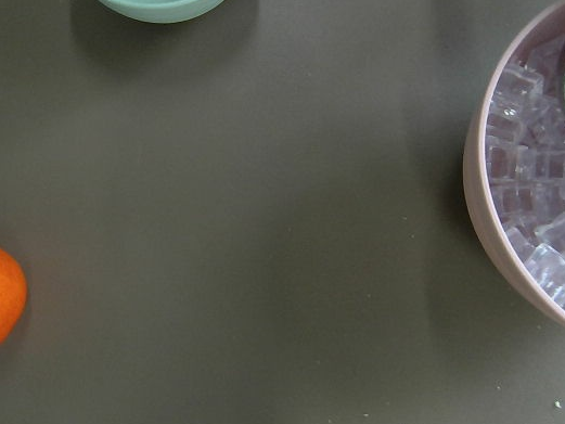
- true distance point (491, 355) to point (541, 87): 16.9 cm.
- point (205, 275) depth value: 33.2 cm.
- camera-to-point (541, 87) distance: 29.1 cm.
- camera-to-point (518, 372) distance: 33.1 cm.
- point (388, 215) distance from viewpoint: 34.2 cm.
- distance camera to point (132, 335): 32.5 cm.
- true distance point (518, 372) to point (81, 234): 29.9 cm.
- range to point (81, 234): 33.3 cm.
